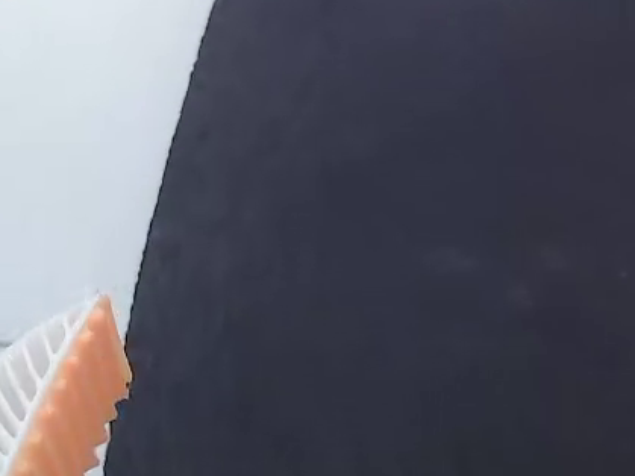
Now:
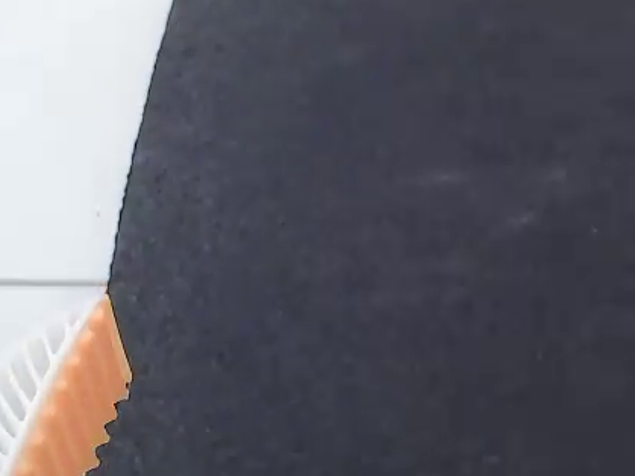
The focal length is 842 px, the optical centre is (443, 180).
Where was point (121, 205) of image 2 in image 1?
[137, 279]
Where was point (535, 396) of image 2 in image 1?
[529, 461]
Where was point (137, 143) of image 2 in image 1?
[152, 222]
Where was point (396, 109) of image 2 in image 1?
[399, 198]
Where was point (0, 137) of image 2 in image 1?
[17, 209]
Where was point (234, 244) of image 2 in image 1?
[244, 319]
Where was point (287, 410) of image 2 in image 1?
[293, 472]
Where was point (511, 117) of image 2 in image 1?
[508, 205]
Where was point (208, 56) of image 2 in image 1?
[220, 143]
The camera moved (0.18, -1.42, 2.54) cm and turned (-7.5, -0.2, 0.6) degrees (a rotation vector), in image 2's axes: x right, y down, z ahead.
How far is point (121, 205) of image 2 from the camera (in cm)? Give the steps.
Match in image 1: (137, 279)
Lens distortion: too large to triangulate
Depth by eye: about 43.7 cm
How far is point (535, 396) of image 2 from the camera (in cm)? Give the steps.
Match in image 1: (529, 461)
Lens distortion: too large to triangulate
Depth by eye: about 36.9 cm
